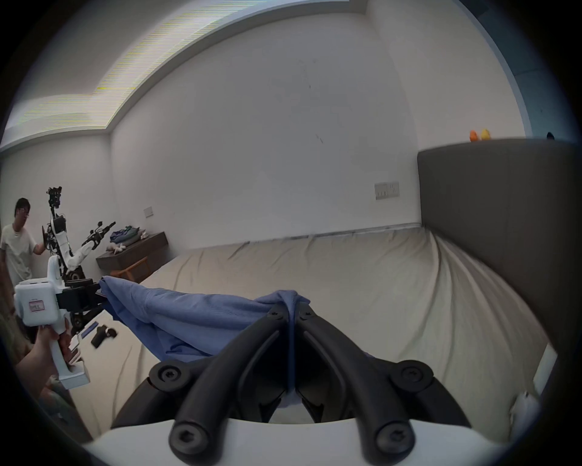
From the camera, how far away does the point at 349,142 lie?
95.1 centimetres

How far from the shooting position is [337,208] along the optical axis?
1.105m

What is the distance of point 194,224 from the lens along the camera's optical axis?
1355 millimetres

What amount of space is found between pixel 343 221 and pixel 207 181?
1.056 metres

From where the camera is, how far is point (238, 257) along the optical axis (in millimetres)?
1076

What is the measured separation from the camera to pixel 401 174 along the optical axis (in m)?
0.947

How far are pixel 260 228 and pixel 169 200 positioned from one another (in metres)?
0.947

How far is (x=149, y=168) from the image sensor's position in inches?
49.62

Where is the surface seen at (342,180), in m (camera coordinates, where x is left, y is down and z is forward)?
(-0.331, -0.342, 1.039)

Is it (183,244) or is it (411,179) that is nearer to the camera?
(411,179)

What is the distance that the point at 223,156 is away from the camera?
3.652ft

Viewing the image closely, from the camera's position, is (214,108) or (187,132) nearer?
(214,108)

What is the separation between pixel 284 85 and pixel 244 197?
2.794ft

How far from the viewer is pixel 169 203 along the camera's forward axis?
4.399ft

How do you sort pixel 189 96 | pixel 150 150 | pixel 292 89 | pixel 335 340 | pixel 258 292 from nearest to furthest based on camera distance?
pixel 335 340 < pixel 258 292 < pixel 292 89 < pixel 189 96 < pixel 150 150

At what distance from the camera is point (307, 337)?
0.075 m

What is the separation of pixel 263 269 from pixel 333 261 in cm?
35.5

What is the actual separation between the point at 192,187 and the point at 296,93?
3.503 feet

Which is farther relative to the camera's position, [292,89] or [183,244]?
[183,244]

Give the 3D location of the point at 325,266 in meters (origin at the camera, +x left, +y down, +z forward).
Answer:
(-0.159, 0.151, 0.769)

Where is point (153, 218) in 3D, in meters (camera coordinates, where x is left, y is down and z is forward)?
(1.444, -0.154, 1.445)

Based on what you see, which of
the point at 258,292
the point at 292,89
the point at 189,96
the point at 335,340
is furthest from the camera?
the point at 189,96

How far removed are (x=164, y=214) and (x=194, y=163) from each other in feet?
2.103
